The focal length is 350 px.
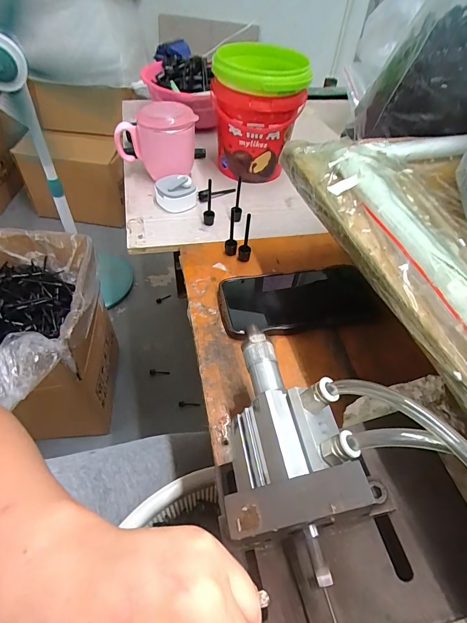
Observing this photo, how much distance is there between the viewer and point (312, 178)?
0.300m

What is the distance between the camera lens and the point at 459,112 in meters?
0.369

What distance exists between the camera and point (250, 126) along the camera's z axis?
1.565 ft

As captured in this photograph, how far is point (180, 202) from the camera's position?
47.9 cm

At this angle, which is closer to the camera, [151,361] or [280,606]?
[280,606]

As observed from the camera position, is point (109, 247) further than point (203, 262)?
Yes

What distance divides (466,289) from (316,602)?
195 mm

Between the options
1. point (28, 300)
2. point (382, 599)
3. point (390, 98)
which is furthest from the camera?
point (28, 300)

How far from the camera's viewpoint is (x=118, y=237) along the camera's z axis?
5.193ft

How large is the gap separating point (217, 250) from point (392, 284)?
0.256 m

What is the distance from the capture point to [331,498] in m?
0.163

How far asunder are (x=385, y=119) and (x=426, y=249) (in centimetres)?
27.5

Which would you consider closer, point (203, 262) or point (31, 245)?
point (203, 262)

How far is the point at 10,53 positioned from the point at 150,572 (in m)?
0.946

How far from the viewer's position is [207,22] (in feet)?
4.426

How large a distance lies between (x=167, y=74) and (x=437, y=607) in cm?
75.9

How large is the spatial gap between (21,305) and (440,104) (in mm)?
865

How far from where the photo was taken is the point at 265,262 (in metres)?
0.423

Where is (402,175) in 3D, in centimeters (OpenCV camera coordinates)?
(14.3, -11.4, 29.1)

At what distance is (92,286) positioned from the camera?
762 mm

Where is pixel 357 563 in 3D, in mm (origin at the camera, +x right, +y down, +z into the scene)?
(73, 147, 201)

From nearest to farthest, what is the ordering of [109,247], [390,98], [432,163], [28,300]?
[432,163] < [390,98] < [28,300] < [109,247]

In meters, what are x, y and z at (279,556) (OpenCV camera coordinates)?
(0.028, 0.151, 0.212)
